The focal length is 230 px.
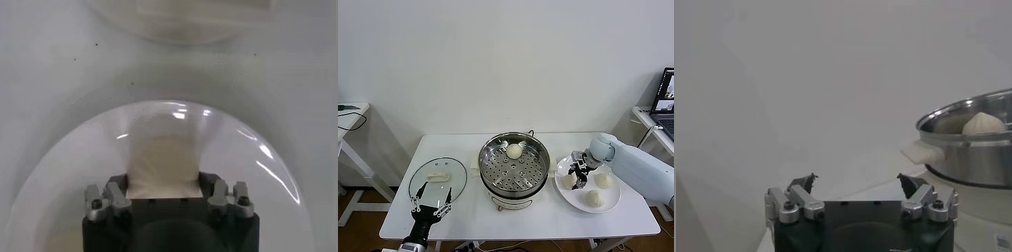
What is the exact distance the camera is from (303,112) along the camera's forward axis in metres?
0.286

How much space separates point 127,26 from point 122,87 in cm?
7.2

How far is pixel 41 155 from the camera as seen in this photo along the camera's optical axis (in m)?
0.239

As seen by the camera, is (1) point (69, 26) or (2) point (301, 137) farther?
(2) point (301, 137)

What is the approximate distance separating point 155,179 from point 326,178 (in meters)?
0.215

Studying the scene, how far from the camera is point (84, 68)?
0.829 feet

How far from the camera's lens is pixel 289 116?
0.928ft

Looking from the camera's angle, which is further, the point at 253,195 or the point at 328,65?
the point at 328,65

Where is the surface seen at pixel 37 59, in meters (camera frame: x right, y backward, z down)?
(-0.146, -0.246, -0.075)

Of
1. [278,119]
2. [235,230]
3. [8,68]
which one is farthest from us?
[278,119]

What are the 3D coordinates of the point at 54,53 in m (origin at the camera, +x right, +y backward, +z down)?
(-0.128, -0.249, -0.081)

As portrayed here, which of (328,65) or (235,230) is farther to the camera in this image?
(328,65)

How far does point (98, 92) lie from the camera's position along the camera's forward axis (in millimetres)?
253

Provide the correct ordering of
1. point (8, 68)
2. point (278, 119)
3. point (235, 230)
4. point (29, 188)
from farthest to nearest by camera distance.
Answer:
point (278, 119) > point (8, 68) > point (29, 188) > point (235, 230)

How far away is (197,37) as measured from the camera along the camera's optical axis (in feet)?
0.896

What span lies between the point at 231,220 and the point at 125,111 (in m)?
0.144

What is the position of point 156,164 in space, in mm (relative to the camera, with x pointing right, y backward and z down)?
(-13, -238, 41)

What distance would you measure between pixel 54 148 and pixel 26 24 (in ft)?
0.483

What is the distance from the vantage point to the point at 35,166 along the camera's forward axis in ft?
0.777

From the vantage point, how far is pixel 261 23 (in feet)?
0.942

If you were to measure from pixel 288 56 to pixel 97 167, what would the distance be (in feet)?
0.874

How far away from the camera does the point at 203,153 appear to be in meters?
0.256

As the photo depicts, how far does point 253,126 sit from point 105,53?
0.638ft
